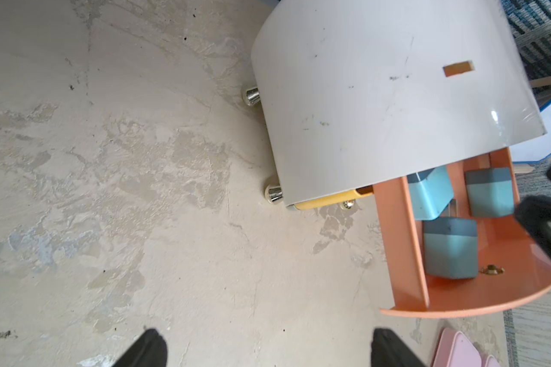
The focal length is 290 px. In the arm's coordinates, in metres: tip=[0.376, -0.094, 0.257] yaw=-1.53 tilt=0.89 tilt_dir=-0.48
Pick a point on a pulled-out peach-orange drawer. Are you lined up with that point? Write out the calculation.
Pulled-out peach-orange drawer: at (427, 297)
Where the gripper would land if lowered straight down: (147, 289)
Gap right in the picture ≈ 0.149 m
Gap up in the picture ≈ 0.002 m
Picture right, in the arm's axes = (cos(yaw), sin(yaw)) = (cos(-1.53), sin(-1.53)) = (0.041, -0.999)
Picture up, in the arm's axes = (-sin(yaw), cos(yaw)) = (0.999, 0.041)
Move = gap right · picture right + gap up · picture up = 0.149 · (0.041, -0.999) + 0.002 · (0.999, 0.041) = (0.008, -0.149) m
Goal = tip + move = (0.376, -0.094) + (0.008, -0.149) = (0.384, -0.243) m
Distance to move = √(0.008² + (-0.149)²) = 0.149 m
Lined up (within 0.02 m)? 0.149 ≥ 0.02, so no
